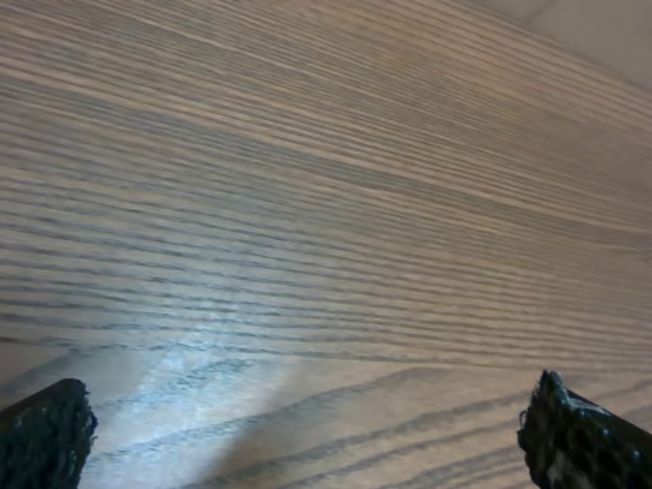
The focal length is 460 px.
the spot at pixel (38, 72) vs the spot at pixel (644, 246), which is further away
Tell me briefly.
Probably the spot at pixel (644, 246).
Let me know the depth of the spot at pixel (259, 273). Give it in cm. A rough figure will do. Tell me briefly.
Around 18 centimetres.
Which is further off, the spot at pixel (596, 324) or the spot at pixel (382, 242)? Answer in a sentence.
The spot at pixel (596, 324) lies farther out.
